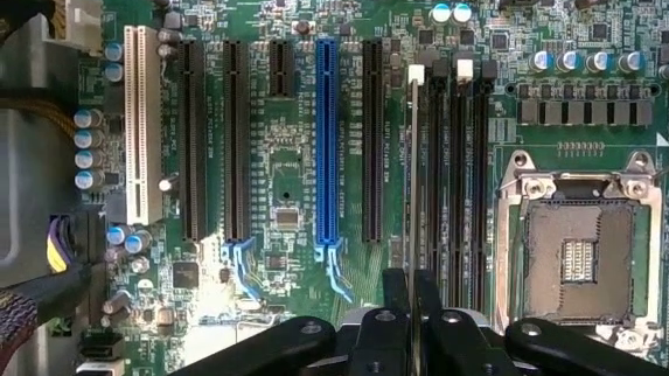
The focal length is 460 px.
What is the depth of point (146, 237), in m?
0.21
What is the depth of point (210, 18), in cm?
20.9
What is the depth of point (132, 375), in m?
0.21
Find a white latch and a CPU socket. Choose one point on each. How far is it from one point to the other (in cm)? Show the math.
White latch: at (417, 75), depth ≈ 19.1 cm
CPU socket: at (578, 250), depth ≈ 21.1 cm
Offset in the image plane ≈ 10.9 cm
Depth offset = 21.1 − 19.1 = 2.0 cm
Distance = √(offset in the image plane² + depth offset²) = √(10.9² + 2.0²) = 11.1 cm
